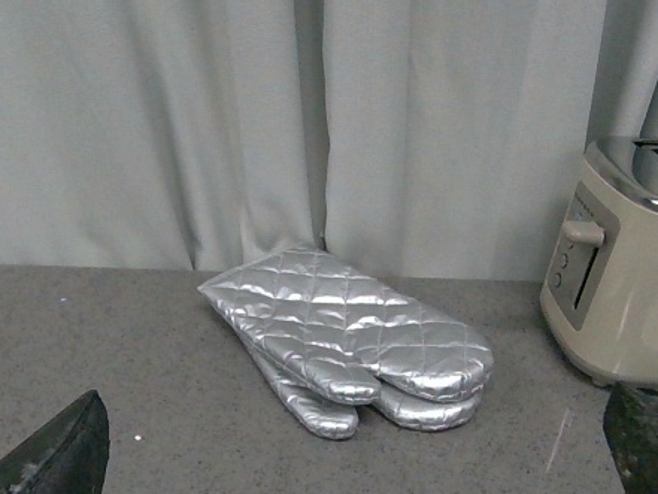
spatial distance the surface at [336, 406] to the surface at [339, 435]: 2.3cm
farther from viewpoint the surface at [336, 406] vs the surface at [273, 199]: the surface at [273, 199]
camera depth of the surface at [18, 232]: 66.8cm
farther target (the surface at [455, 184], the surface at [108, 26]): the surface at [455, 184]
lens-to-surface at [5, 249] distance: 67.7cm
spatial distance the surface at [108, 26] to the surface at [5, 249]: 29.7cm
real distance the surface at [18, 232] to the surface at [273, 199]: 30.0cm
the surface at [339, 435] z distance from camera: 46.7cm
